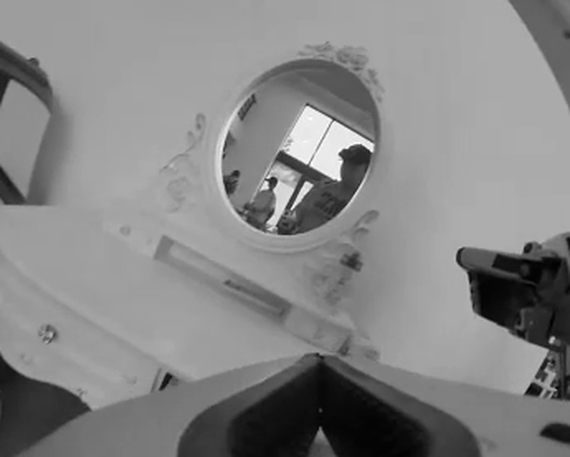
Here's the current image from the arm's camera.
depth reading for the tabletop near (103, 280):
16.8 in
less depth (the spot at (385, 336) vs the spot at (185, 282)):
the spot at (185, 282)
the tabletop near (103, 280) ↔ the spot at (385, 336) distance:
32.2 in
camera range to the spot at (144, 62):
27.9 in
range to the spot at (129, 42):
27.7 in
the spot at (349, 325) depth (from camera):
24.7 in
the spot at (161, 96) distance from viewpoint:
28.1 in
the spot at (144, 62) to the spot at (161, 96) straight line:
6.4 in
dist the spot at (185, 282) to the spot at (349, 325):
17.4 in
